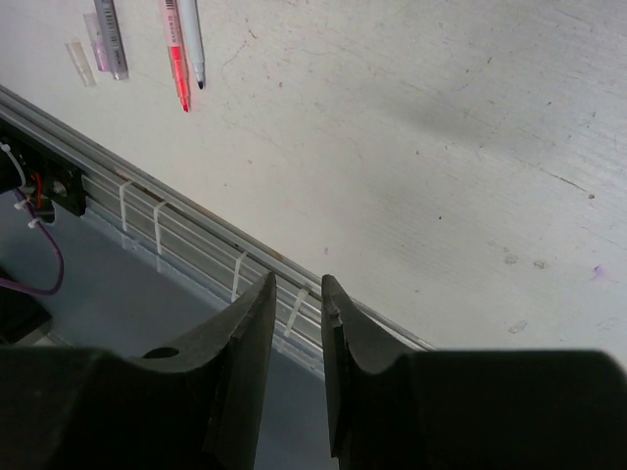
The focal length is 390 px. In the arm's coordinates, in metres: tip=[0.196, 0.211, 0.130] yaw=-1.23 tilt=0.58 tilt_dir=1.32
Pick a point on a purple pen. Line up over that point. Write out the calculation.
Purple pen: pixel (111, 29)
Where the gripper would land: (396, 176)
Offset right in the picture ≈ -0.219 m
Offset up in the picture ≈ 0.073 m
Picture right, in the arm's axes = (cos(yaw), sin(yaw)) = (cos(-1.23), sin(-1.23)) = (0.334, -0.942)
Picture up, in the arm's axes = (-sin(yaw), cos(yaw)) = (0.942, 0.334)
Move = offset right * picture right + offset up * picture up = -0.219 * (0.334, -0.942) + 0.073 * (0.942, 0.334) = (-0.004, 0.231) m
Goal = tip + move = (0.196, 0.211) + (-0.004, 0.231) = (0.192, 0.442) m
Length of the move = sqrt((-0.004)^2 + 0.231^2) = 0.231 m
Lined up to begin with (within 0.02 m)? 0.231 >= 0.02, so no
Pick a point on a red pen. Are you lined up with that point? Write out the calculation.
Red pen: pixel (177, 59)
Where the gripper would land: (396, 176)
Offset right in the picture ≈ -0.158 m
Offset up in the picture ≈ 0.057 m
Picture right, in the arm's axes = (cos(yaw), sin(yaw)) = (cos(-1.23), sin(-1.23)) = (0.334, -0.942)
Picture up, in the arm's axes = (-sin(yaw), cos(yaw)) = (0.942, 0.334)
Move = offset right * picture right + offset up * picture up = -0.158 * (0.334, -0.942) + 0.057 * (0.942, 0.334) = (0.001, 0.168) m
Goal = tip + move = (0.196, 0.211) + (0.001, 0.168) = (0.197, 0.379) m
Length of the move = sqrt(0.001^2 + 0.168^2) = 0.168 m
Lined up (within 0.02 m)? 0.168 >= 0.02, so no
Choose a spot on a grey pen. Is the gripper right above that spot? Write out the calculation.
Grey pen: pixel (193, 40)
Where the gripper would land: (396, 176)
Offset right in the picture ≈ -0.143 m
Offset up in the picture ≈ 0.069 m
Picture right, in the arm's axes = (cos(yaw), sin(yaw)) = (cos(-1.23), sin(-1.23)) = (0.334, -0.942)
Picture up, in the arm's axes = (-sin(yaw), cos(yaw)) = (0.942, 0.334)
Move = offset right * picture right + offset up * picture up = -0.143 * (0.334, -0.942) + 0.069 * (0.942, 0.334) = (0.017, 0.158) m
Goal = tip + move = (0.196, 0.211) + (0.017, 0.158) = (0.213, 0.369) m
Length of the move = sqrt(0.017^2 + 0.158^2) = 0.159 m
Lined up (within 0.02 m)? 0.159 >= 0.02, so no
